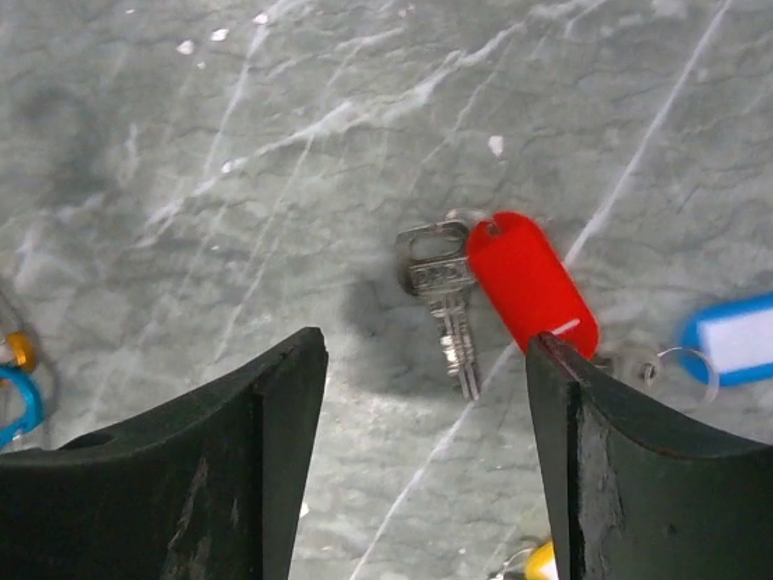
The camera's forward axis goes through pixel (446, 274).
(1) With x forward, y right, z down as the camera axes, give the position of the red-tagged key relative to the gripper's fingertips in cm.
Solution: [-0.3, 2.4, -1.6]
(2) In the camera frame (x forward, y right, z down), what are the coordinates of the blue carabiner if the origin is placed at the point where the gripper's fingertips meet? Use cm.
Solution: [3.2, -13.4, 3.0]
